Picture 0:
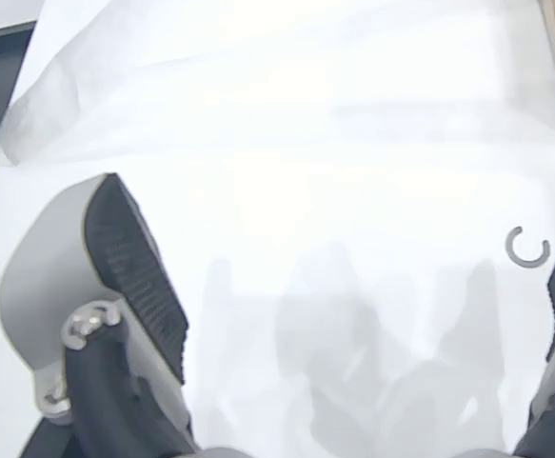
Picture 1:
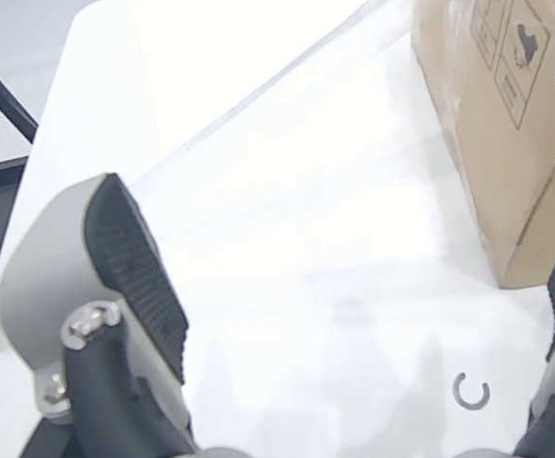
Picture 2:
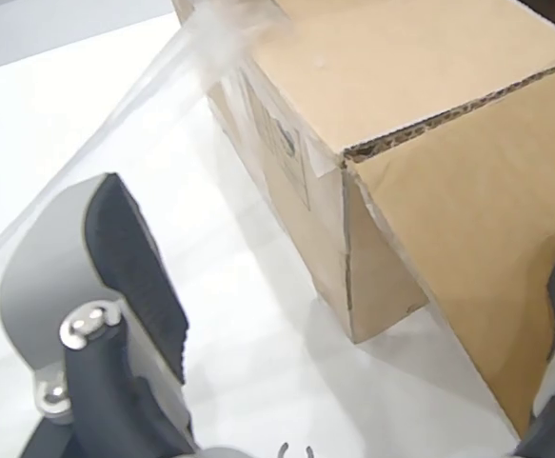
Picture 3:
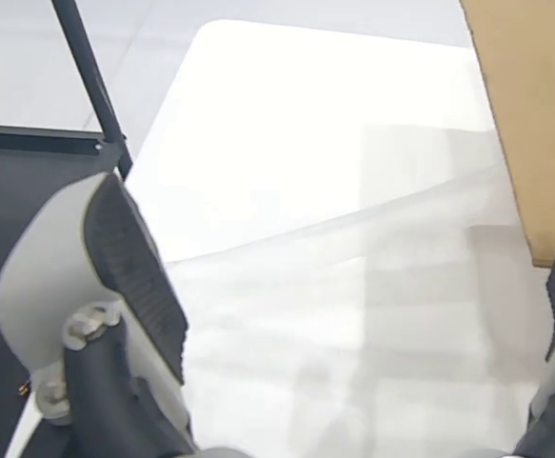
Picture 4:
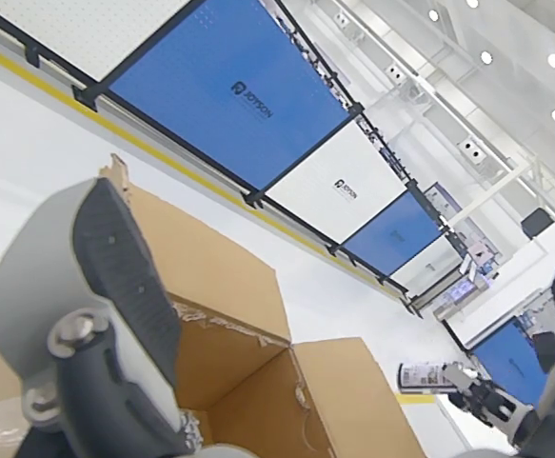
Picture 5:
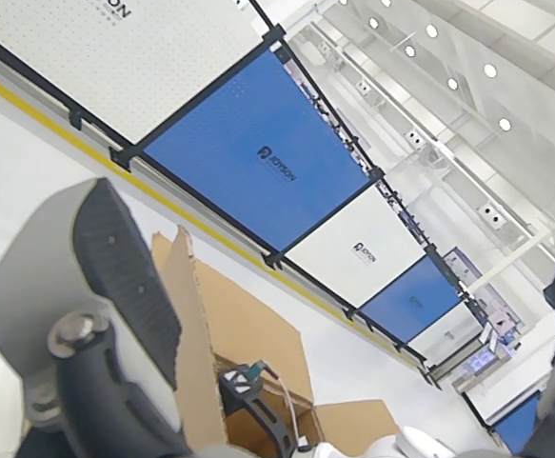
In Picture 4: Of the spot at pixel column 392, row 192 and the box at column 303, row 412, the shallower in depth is the box at column 303, row 412.
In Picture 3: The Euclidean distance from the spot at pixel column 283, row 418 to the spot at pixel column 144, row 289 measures 0.19m.
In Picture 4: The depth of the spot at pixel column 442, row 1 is 9.04m.
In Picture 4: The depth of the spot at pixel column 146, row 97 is 2.75m.
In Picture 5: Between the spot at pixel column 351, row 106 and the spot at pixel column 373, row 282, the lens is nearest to the spot at pixel column 373, row 282.
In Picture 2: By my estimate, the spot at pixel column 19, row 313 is 0.09m from the camera.
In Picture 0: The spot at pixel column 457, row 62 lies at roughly 0.22m from the camera.
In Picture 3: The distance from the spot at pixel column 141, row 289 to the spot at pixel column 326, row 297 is 0.22m.
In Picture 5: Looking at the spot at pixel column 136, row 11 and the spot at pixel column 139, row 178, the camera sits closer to the spot at pixel column 136, row 11.
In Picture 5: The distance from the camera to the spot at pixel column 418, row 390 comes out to 5.53m.
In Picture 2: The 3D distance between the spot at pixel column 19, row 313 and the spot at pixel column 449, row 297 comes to 0.09m.
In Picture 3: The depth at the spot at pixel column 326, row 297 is 0.31m.
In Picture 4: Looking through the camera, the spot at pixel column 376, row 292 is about 5.65m away.
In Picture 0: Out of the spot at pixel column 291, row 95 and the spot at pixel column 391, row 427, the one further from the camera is the spot at pixel column 291, row 95.
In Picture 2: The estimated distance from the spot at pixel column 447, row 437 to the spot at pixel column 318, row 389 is 0.07m.
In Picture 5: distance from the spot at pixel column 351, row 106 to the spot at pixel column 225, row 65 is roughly 7.35m
